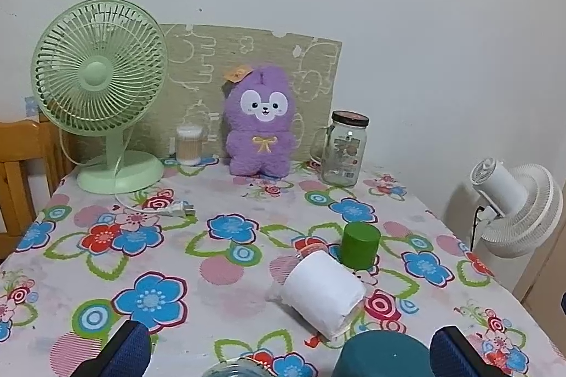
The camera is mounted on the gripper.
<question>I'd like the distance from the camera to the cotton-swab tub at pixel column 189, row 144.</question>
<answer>25.4 inches</answer>
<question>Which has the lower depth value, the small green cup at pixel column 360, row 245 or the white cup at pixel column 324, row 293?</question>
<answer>the white cup</answer>
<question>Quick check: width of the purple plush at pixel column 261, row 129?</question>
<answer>5.3 inches</answer>
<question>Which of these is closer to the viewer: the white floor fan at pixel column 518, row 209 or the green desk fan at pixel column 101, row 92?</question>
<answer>the green desk fan</answer>
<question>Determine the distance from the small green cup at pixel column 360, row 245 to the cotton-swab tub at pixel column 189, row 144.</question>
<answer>16.2 inches</answer>
